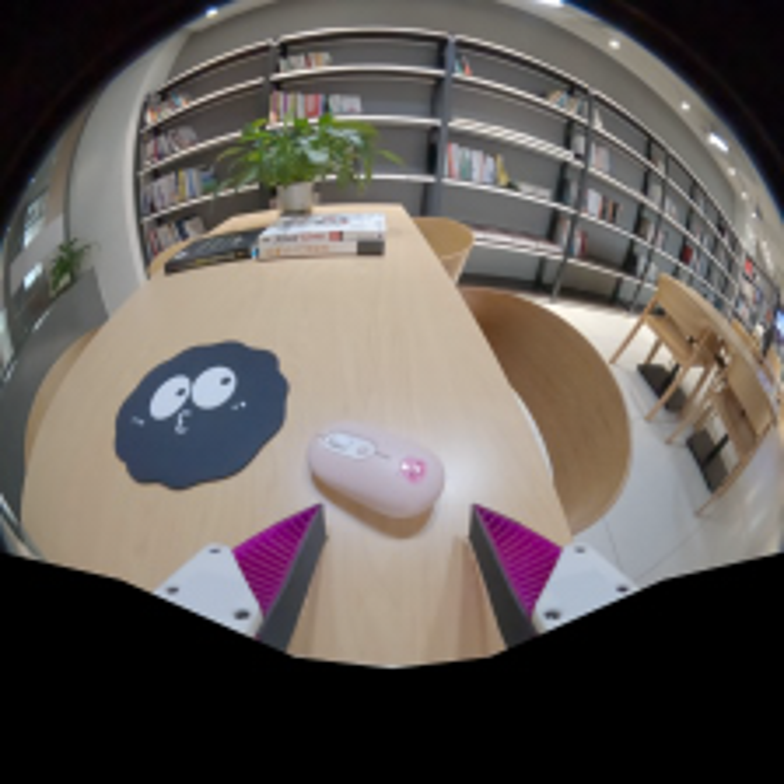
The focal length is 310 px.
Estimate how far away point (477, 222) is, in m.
2.083
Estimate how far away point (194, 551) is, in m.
0.166
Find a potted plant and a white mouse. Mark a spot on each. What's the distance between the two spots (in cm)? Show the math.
Potted plant: at (288, 155), depth ≈ 52.1 cm
White mouse: at (386, 470), depth ≈ 19.5 cm
Difference in the image plane ≈ 64.7 cm
Depth difference = 52.1 − 19.5 = 32.6 cm
Total distance = √(difference in the image plane² + depth difference²) = √(64.7² + 32.6²) = 72.4 cm
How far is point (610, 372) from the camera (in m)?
0.350
